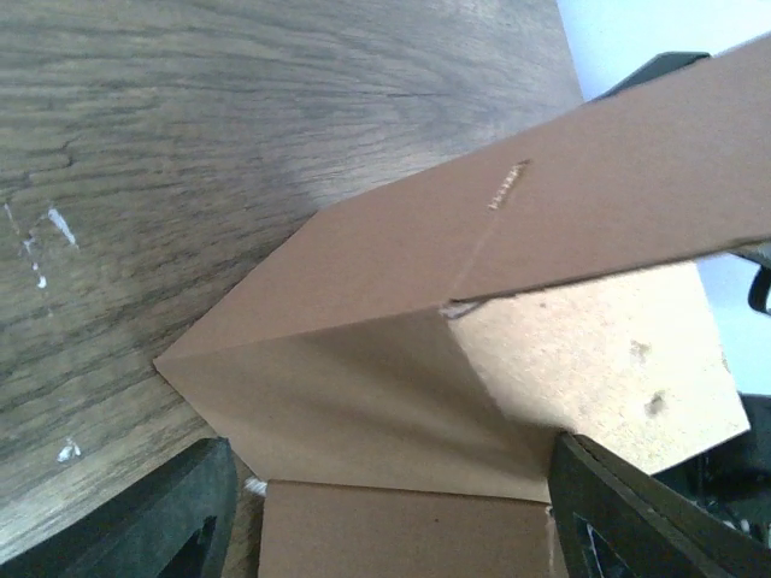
Q: Should the gripper move down or up in the image to stay away from the white fleck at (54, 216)?
A: Down.
Q: Gripper needs clearance from the white fleck. Right or left?
A: Right.
Q: Horizontally in the photo, is the path from the white fleck to the box at (322, 530) to the right or to the left?
A: Right.
